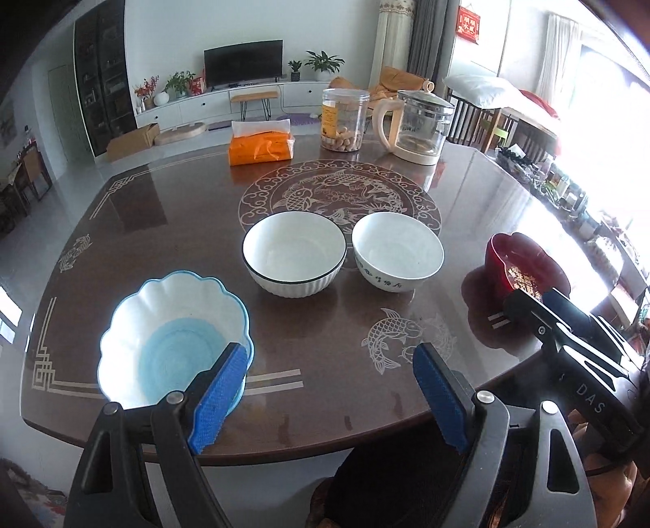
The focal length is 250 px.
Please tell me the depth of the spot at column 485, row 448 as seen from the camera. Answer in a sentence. Seen from the camera, the spot at column 485, row 448 lies at a depth of 49 mm.
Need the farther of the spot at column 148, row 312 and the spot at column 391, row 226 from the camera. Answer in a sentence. Of the pair the spot at column 148, row 312 and the spot at column 391, row 226, the one farther out is the spot at column 391, row 226.
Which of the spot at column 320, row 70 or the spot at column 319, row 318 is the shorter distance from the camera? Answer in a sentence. Of the spot at column 319, row 318 and the spot at column 320, row 70, the one nearer the lens is the spot at column 319, row 318.
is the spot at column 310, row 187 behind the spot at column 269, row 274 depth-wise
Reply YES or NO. YES
